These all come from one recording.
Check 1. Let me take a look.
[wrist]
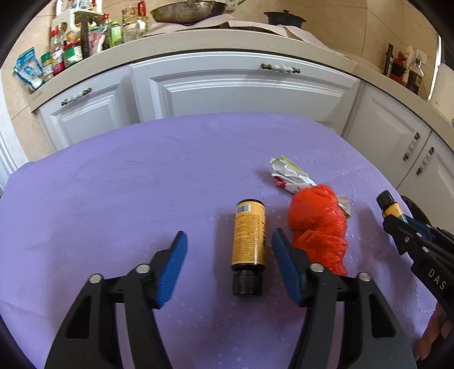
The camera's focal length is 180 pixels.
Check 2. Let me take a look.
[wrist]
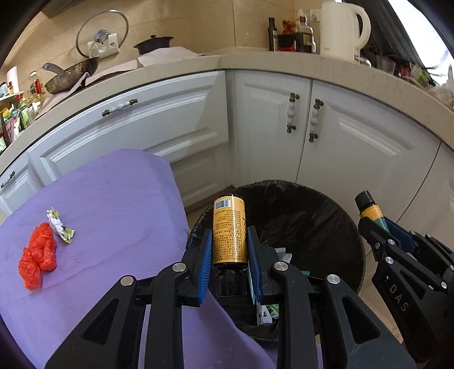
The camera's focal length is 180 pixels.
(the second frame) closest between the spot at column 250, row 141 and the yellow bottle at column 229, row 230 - The yellow bottle at column 229, row 230
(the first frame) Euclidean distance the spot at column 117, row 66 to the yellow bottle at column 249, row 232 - 19.9 inches
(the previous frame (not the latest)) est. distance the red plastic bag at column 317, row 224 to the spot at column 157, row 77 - 17.5 inches
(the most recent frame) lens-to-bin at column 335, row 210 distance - 10.4 inches
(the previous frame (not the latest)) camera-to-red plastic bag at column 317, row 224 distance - 4.0 inches
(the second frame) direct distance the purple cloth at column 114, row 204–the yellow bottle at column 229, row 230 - 6.9 inches
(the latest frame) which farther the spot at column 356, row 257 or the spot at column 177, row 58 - The spot at column 177, row 58
